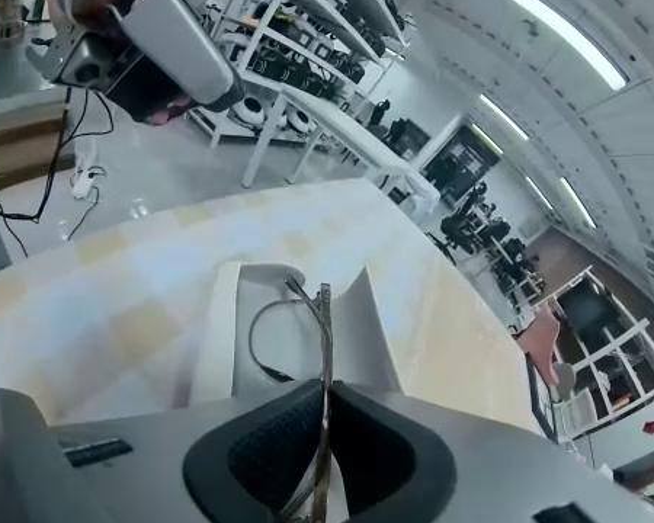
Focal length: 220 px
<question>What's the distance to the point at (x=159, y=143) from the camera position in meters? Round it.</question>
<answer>1.4</answer>
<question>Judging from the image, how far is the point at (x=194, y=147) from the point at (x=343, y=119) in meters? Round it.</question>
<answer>1.2</answer>
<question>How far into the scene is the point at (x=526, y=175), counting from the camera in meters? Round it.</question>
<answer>3.8</answer>
